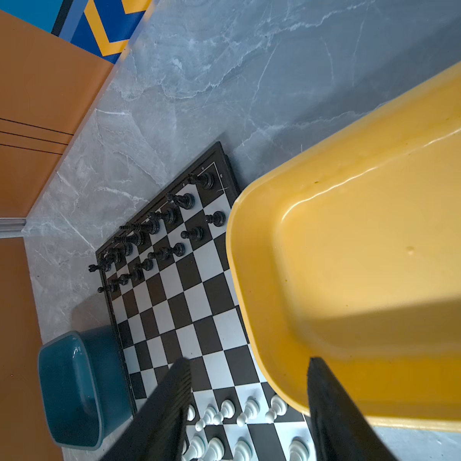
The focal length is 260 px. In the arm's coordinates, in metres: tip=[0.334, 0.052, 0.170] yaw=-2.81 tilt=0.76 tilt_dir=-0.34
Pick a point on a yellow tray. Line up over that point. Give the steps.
Yellow tray: at (427, 248)
Spot straight below the gripper: (353, 284)
Offset right in the image ≈ 0.051 m
Offset up in the image ≈ 0.031 m
Image right, in the arm's axes = (cos(yaw), sin(yaw)) = (cos(-2.81), sin(-2.81)) = (-0.946, -0.326)
Image up, in the arm's axes = (-sin(yaw), cos(yaw)) = (0.326, -0.946)
Move = offset right · image right + offset up · image up = 0.051 · (-0.946, -0.326) + 0.031 · (0.326, -0.946) = (-0.038, -0.046) m
Target = tip + move = (0.334, 0.052) + (-0.038, -0.046) = (0.296, 0.006) m
Distance to move = √((-0.038)² + (-0.046)²) = 0.060 m
Lined up before moving (within 0.02 m)? 0.060 ≥ 0.02, so no
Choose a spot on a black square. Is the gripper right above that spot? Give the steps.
Black square: at (206, 332)
Spot straight below the gripper: (353, 284)
Offset right in the image ≈ -0.156 m
Offset up in the image ≈ -0.070 m
Image right, in the arm's axes = (cos(yaw), sin(yaw)) = (cos(-2.81), sin(-2.81)) = (-0.946, -0.326)
Image up, in the arm's axes = (-sin(yaw), cos(yaw)) = (0.326, -0.946)
Move = offset right · image right + offset up · image up = -0.156 · (-0.946, -0.326) + (-0.070) · (0.326, -0.946) = (0.125, 0.117) m
Target = tip + move = (0.334, 0.052) + (0.125, 0.117) = (0.459, 0.169) m
Distance to move = √(0.125² + 0.117²) = 0.171 m
Lined up (within 0.02 m)? 0.171 ≥ 0.02, so no
